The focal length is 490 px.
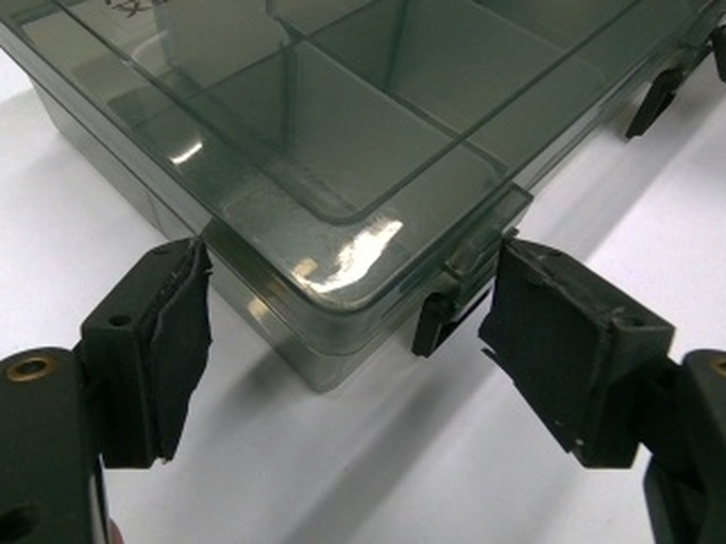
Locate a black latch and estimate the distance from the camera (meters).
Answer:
[439,320], 0.104 meters

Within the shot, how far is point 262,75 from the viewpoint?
4.42 inches

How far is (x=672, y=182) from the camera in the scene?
17.4cm

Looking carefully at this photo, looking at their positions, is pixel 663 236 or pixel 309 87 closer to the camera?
pixel 309 87

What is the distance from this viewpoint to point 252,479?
106 mm

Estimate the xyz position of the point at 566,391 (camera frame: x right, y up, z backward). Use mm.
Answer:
(30, -18, -77)

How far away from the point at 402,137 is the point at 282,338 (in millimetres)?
52

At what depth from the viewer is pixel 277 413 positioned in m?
0.114

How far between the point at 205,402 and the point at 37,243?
6.9cm

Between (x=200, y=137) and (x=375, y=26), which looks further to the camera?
(x=375, y=26)

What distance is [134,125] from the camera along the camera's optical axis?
9.9 centimetres

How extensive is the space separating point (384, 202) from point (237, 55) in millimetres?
55

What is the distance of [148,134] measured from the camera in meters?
0.098

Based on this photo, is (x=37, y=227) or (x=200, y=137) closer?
(x=200, y=137)

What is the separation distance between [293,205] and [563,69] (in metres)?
0.079

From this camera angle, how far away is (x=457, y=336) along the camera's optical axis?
0.430 feet

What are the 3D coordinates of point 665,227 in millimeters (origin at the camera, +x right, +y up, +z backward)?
(94, 14, -162)

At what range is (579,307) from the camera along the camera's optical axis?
0.073 meters
